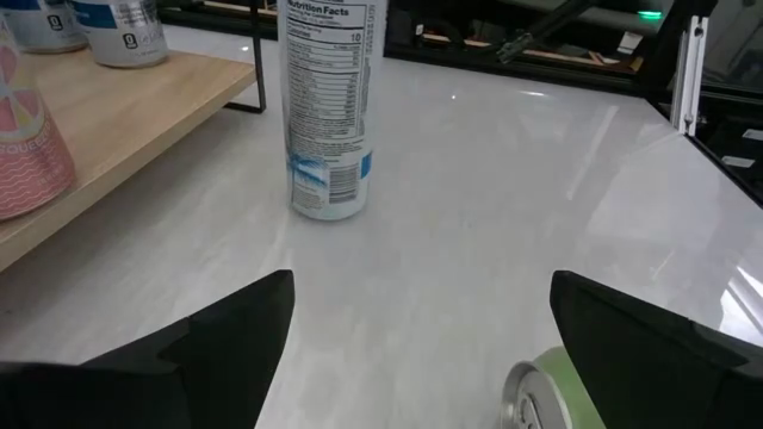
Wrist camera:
Q1. With the photo rotated by one half turn, is the pink can near x=36, y=159 to the left or right of the white can near x=329, y=29?
A1. Right

Q2. Would pulling the white can near x=329, y=29 toward the pink can near x=36, y=159 mean dragging it to the right in the image?
A2. No

